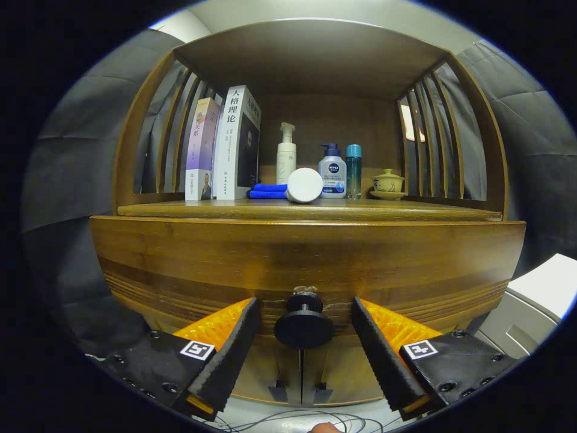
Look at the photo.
Depth-wise, the teal bottle at x=353, y=170 or pixel x=199, y=147: which comes first? Reply in plain English.
The closer one is pixel x=199, y=147.
Of the two, the lidded teacup at x=387, y=184 and the drawer knob at x=303, y=325, which is closest to the camera? Reply in plain English.
Pretty sure it's the drawer knob.
How far is the folded blue cloth at x=268, y=189 from where the picture was taken? I need it in metres. Reply in plain English.
Roughly 0.356 meters.
What's the as-the-crow-flies distance from the drawer knob at x=303, y=325 to the lidded teacup at x=387, y=184? I need it in metres. Reply in plain English.
I'd say 0.396 meters.
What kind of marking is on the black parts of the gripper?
Each side has a square black-and-white tag marker on it.
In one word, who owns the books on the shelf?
Unknown
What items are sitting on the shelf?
Two books, three bottles, a blue cloth, a round white object and a lidded cup.
